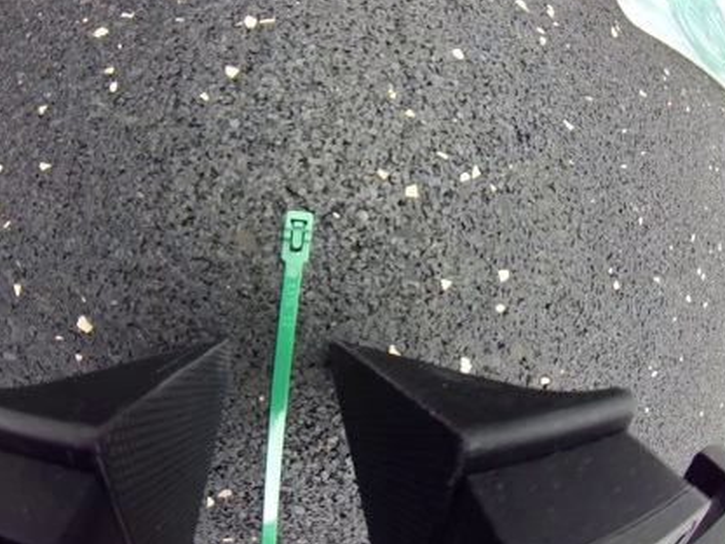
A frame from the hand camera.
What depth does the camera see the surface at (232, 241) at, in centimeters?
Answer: 11.1 centimeters
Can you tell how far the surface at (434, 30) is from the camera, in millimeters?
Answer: 128 millimeters
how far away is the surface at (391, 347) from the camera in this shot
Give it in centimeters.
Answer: 12.1 centimeters
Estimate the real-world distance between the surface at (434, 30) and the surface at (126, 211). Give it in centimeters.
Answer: 12.7 centimeters
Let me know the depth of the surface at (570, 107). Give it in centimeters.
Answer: 14.1 centimeters
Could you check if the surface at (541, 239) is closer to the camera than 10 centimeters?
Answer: Nope
